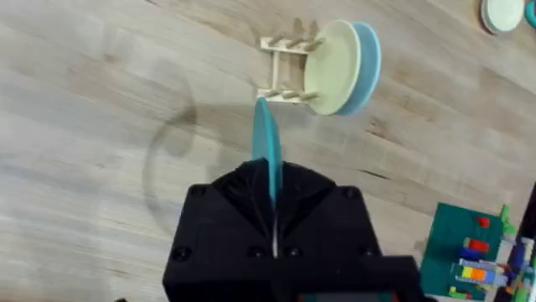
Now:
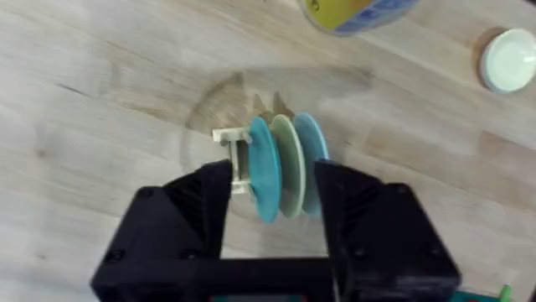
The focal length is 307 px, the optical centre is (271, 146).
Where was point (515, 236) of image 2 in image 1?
[510, 161]
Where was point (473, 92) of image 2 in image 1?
[476, 33]
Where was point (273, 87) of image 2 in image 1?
[320, 13]
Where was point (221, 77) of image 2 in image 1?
[277, 0]
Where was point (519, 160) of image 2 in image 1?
[511, 94]
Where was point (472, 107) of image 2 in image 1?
[475, 46]
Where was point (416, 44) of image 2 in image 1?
out of view
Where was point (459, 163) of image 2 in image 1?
[466, 93]
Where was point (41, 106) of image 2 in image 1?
[113, 12]
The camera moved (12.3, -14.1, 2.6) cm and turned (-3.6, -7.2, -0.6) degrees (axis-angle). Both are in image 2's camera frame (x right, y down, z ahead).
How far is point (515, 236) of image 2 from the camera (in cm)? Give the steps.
In image 1: (510, 161)
Lens distortion: small
With the camera's turn undone = (510, 161) rotated by (3.6, 7.2, 0.6) degrees = (579, 145)
Shift in y = 145 - 236 = -91 px
Pixels from centre = 145 - 146 = -1 px
Depth = (focal length · move down - pixels from centre · move ahead) / shift = (307 · (-14.1) - (-1) · 2.6) / (-91) = (-4328.7 - (-2.6)) / (-91) = -4326.1 / (-91) = 47.5 cm
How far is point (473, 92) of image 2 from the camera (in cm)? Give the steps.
In image 1: (476, 33)
Lens distortion: small
With the camera's turn undone = (476, 33) rotated by (3.6, 7.2, 0.6) degrees = (546, 0)
Shift in y = 0 - 92 = -92 px
Pixels from centre = 0 - 146 = -146 px
Depth = (focal length · move down - pixels from centre · move ahead) / shift = (307 · (-14.1) - (-146) · 2.6) / (-92) = (-4328.7 - (-379.6)) / (-92) = -3949.1 / (-92) = 42.9 cm
